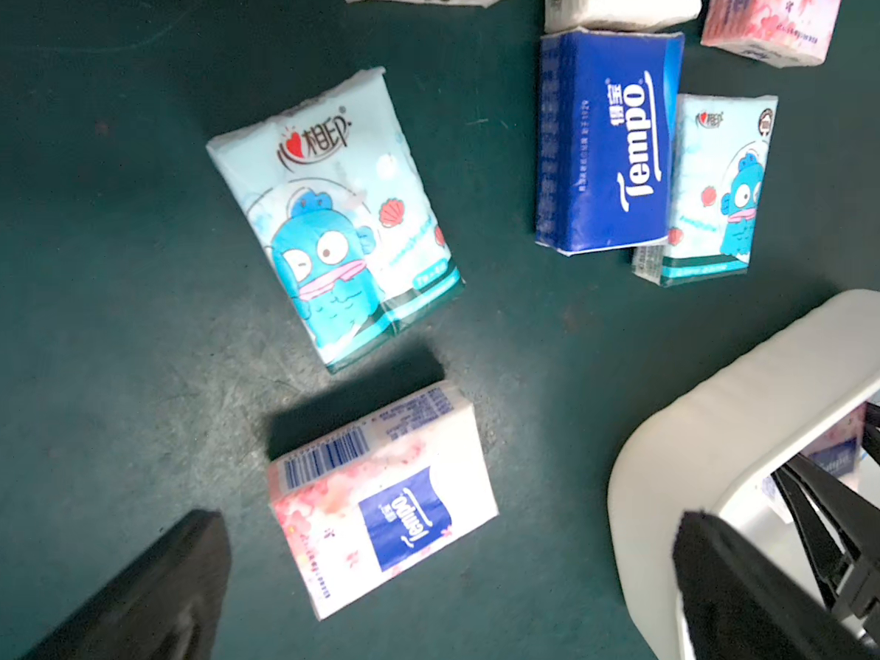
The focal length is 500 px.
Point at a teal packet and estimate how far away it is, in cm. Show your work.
Pixel: (321, 170)
Edge pixels: (294, 107), (408, 325)
Size in the image = √((408 - 294)² + (325 - 107)²) = 246 px
Actual size ≈ 7.0 cm
Depth = focal length · actual size / size in the image = 500 · 7.0 / 246 = 14.2 cm
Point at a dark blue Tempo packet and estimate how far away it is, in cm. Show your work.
Pixel: (605, 75)
Edge pixels: (539, 140), (671, 144)
Size in the image = √((671 - 539)² + (144 - 140)²) = 132 px
Actual size ≈ 4.9 cm
Depth = focal length · actual size / size in the image = 500 · 4.9 / 132 = 18.6 cm
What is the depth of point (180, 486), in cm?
16.9
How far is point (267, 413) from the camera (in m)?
0.176
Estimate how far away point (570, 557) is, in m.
0.260
